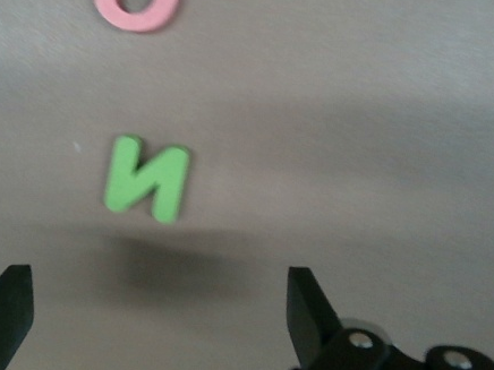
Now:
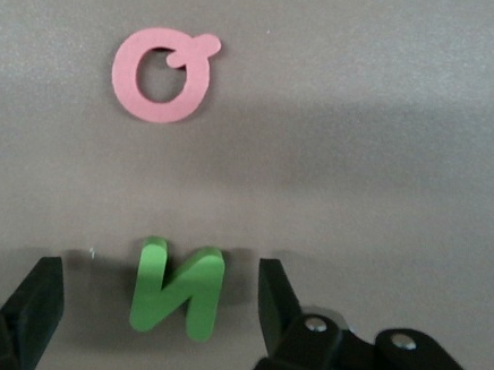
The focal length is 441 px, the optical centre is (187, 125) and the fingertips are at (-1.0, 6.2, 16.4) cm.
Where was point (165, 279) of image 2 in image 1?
[136, 168]
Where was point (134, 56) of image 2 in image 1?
out of view
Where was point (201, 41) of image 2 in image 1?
out of view
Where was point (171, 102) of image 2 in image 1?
[145, 13]
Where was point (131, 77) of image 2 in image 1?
out of view
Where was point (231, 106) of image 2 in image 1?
[201, 21]
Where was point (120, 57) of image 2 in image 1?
out of view
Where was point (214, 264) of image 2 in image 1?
[178, 155]
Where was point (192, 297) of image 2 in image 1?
[159, 184]
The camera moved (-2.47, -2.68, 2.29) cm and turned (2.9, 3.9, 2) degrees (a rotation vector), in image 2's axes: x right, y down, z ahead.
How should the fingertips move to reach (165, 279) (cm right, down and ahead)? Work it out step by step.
Match in image 1: (136, 168)
Lens distortion: small
Corrected for the turn = (136, 168) rotated by (-2.9, -3.9, -2) degrees = (107, 194)
Shift in y = 194 - 279 = -85 px
Pixels from centre = 194 - 125 = 69 px
Depth = (focal length · move down - pixels from centre · move ahead) / shift = (441 · (-2.68) - 69 · 2.29) / (-85) = (-1181.88 - 158.01) / (-85) = -1339.89 / (-85) = 15.8 cm
Right of the camera = (x - centre x) · depth / focal length = (165 - 187) · 15.8 / 441 = -0.8 cm
Down from the camera = (y - centre y) · depth / focal length = (279 - 125) · 15.8 / 441 = 5.5 cm
Offset = (right, down, depth) - fingertips = (-0.8, 5.5, 15.8) - (-1.0, 6.2, 16.4) = (0.2, -0.7, -0.6) cm
Would the fingertips close on that exact spot? yes
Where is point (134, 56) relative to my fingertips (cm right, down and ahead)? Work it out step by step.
Match in image 1: out of view, so can't triangulate
Depth ≈ 14.7 cm
Right of the camera = (x - centre x) · depth / focal length = (134 - 187) · 14.7 / 441 = -1.8 cm
Down from the camera = (y - centre y) · depth / focal length = (56 - 125) · 14.7 / 441 = -2.3 cm
Offset = (right, down, depth) - fingertips = (-1.8, -2.3, 14.7) - (-1.0, 6.2, 16.4) = (-0.8, -8.5, -1.7) cm
Would the fingertips close on that exact spot? no
